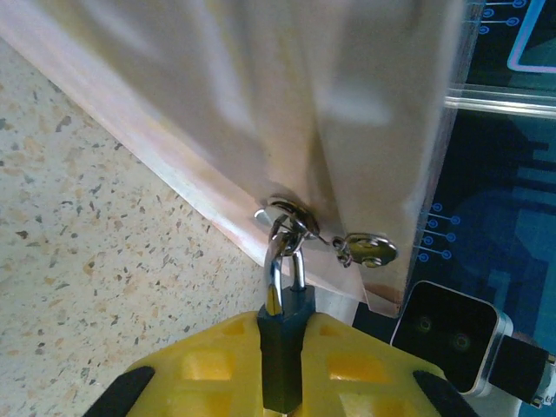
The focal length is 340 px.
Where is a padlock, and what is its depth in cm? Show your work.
Pixel: (282, 317)
Endpoints: (257, 318), (306, 325)
Span in pixels = sqrt((306 - 257)^2 + (325 - 318)^2) = 49 px
True span: about 1.2 cm
Distance from the camera = focal length * true span / span in pixels = 340 * 1.2 / 49 = 8.3 cm
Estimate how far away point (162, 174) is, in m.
0.111
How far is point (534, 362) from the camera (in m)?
0.146
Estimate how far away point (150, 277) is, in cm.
12.7
